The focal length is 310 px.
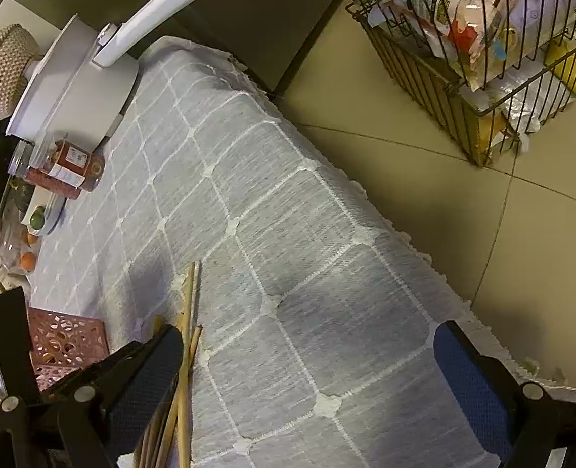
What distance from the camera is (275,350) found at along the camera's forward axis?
0.19m

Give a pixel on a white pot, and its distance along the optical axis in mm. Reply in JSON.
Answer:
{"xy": [77, 88], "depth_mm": 358}

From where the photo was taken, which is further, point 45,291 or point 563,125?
point 45,291

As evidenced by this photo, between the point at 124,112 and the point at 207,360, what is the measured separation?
0.44 m

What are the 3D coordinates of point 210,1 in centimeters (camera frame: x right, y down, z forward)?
(-15.9, -44.8, 46.6)

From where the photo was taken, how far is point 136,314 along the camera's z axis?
284 millimetres

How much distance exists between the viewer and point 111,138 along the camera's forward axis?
0.44m

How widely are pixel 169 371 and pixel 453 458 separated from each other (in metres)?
0.14

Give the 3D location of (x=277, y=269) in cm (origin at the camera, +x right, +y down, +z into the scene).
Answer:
(-0.7, 2.4, 20.4)

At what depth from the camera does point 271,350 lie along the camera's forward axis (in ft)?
0.62

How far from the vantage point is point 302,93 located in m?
0.71

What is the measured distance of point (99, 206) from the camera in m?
0.40

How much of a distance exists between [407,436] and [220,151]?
0.27m

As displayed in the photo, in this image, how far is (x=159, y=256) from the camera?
284 mm

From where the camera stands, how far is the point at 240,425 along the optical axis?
0.18m

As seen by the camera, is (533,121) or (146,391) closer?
(146,391)

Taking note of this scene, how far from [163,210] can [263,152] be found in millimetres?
127

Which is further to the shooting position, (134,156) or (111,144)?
(111,144)
